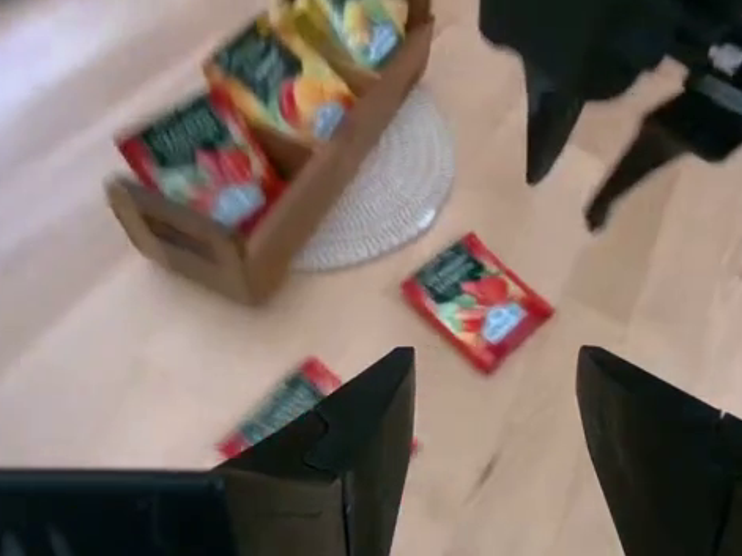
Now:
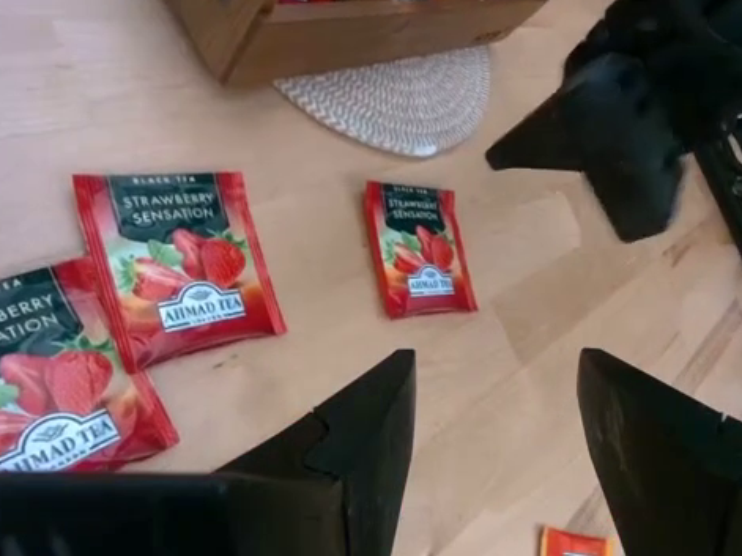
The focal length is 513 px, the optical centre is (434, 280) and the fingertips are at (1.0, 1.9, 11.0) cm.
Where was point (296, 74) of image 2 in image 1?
[299, 248]
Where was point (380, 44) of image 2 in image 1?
[336, 178]
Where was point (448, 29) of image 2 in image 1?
[375, 108]
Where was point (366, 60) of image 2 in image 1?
[337, 192]
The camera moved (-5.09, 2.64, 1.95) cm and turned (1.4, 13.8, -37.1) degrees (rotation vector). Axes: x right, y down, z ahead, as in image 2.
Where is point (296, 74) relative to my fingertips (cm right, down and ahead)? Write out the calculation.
In image 1: (299, 248)
Lens distortion: small
With the camera's turn undone = (299, 248) rotated by (-1.4, -13.8, 37.1) degrees = (214, 135)
Parallax in x = 214 − 296 = -82 px
Pixels from centre = 214 − 434 = -220 px
Depth = (focal length × move right − pixels from centre × move ahead) ÷ parallax = (513 × (-5.09) − (-220) × 1.95) ÷ (-82) = (-2611.17 − (-429)) ÷ (-82) = -2182.17 ÷ (-82) = 26.6 cm
Right of the camera = (x − centre x) × depth ÷ focal length = (296 − 434) × 26.6 ÷ 513 = -7.2 cm
Down from the camera = (y − centre y) × depth ÷ focal length = (74 − 280) × 26.6 ÷ 513 = -10.7 cm
From the fingertips = (right, down, depth) − fingertips = (-7.2, -10.7, 26.6) − (1.0, 1.9, 11.0) = (-8.2, -12.6, 15.6) cm
Between the fingers? no
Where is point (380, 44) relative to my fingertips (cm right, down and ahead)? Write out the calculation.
In image 1: (336, 178)
Lens distortion: small
With the camera's turn undone = (336, 178) rotated by (-1.4, -13.8, 37.1) degrees = (294, 104)
Parallax in x = 294 − 380 = -86 px
Pixels from centre = 294 − 434 = -140 px
Depth = (focal length × move right − pixels from centre × move ahead) ÷ parallax = (513 × (-5.09) − (-140) × 1.95) ÷ (-86) = (-2611.17 − (-273)) ÷ (-86) = -2338.17 ÷ (-86) = 27.2 cm
Right of the camera = (x − centre x) × depth ÷ focal length = (380 − 434) × 27.2 ÷ 513 = -2.9 cm
Down from the camera = (y − centre y) × depth ÷ focal length = (44 − 280) × 27.2 ÷ 513 = -12.5 cm
From the fingertips = (right, down, depth) − fingertips = (-2.9, -12.5, 27.2) − (1.0, 1.9, 11.0) = (-3.9, -14.4, 16.2) cm
Between the fingers? no
